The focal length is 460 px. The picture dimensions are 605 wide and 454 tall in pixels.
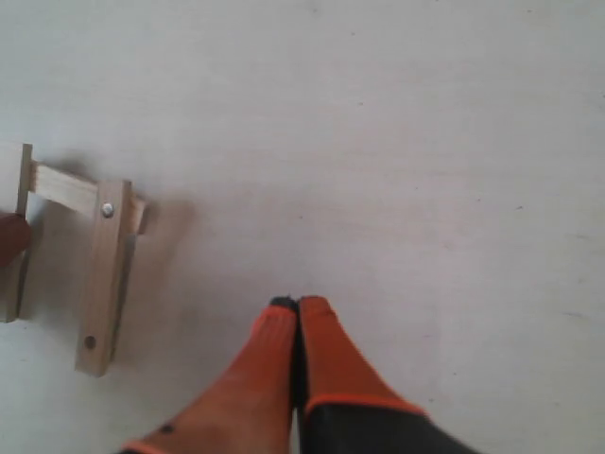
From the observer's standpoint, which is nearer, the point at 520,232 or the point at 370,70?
the point at 520,232

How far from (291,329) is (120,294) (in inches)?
8.63

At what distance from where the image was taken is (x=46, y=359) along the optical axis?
28.6 cm

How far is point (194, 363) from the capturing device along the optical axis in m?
0.273

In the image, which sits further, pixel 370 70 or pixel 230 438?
pixel 370 70

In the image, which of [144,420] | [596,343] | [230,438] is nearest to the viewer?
[230,438]

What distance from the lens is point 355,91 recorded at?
283mm

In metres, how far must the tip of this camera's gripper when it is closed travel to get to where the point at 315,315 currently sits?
0.019

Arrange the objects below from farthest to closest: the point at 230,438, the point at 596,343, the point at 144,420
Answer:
1. the point at 144,420
2. the point at 596,343
3. the point at 230,438

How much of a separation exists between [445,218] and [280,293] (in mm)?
104

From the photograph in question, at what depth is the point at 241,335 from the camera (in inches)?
10.70

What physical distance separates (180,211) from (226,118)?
0.212ft

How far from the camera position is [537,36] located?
27.3 centimetres

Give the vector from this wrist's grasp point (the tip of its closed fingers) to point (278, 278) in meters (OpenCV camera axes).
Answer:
(-0.013, 0.010, 0.153)

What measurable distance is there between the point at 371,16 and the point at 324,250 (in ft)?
0.481

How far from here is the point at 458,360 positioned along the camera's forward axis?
0.832 ft

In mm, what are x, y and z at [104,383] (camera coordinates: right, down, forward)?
(-117, 104, 279)

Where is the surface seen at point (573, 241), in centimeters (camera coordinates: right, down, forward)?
(14.7, 1.8, 25.4)

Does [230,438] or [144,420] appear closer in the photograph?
[230,438]

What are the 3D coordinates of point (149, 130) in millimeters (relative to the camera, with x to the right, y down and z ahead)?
(-97, -49, 299)

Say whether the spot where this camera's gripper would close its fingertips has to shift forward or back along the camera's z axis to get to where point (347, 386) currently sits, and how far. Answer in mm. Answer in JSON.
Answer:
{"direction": "back", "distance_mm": 43}

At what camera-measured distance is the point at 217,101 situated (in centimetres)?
29.5

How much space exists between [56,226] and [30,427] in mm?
121

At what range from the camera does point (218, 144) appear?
0.291 meters

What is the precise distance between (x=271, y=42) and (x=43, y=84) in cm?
15.7

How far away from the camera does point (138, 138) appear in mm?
299

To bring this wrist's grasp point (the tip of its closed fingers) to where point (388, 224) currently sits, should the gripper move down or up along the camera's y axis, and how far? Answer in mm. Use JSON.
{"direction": "up", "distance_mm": 22}
